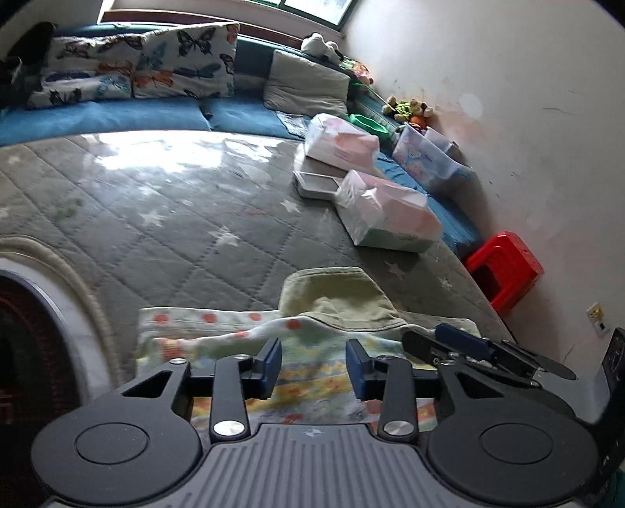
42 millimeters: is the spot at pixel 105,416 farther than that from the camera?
Yes

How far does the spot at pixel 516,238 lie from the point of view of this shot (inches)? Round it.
47

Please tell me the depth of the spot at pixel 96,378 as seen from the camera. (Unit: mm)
131

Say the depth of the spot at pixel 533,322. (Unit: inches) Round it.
50

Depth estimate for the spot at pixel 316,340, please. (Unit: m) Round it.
0.20

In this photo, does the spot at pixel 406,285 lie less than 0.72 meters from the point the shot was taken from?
Yes

